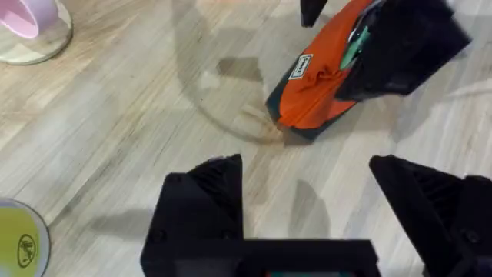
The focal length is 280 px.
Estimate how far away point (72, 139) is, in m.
0.308
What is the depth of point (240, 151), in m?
0.338
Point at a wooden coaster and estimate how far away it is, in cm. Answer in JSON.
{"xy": [23, 52], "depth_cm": 31.8}
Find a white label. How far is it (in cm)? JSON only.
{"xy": [304, 58], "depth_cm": 33.8}
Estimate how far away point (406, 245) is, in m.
0.340
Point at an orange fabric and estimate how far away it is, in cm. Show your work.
Pixel: (310, 105)
Edge pixels: (313, 128), (331, 19)
Size in the image = √((331 - 313)² + (128 - 19)²) = 110 px
Physical size ≈ 12.9 cm
Distance = focal length · physical size / size in the image = 280 · 12.9 / 110 = 32.8 cm
